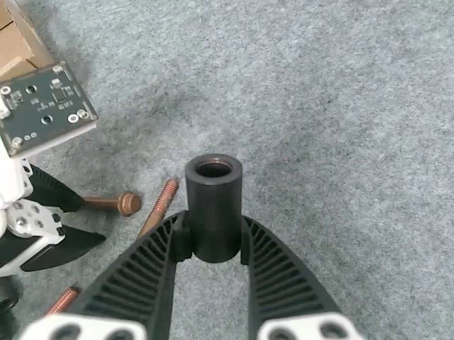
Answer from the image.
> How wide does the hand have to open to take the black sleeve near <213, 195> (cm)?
2.0
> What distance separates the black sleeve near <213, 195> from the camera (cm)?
10.8
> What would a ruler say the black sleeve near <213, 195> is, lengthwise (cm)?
4.3
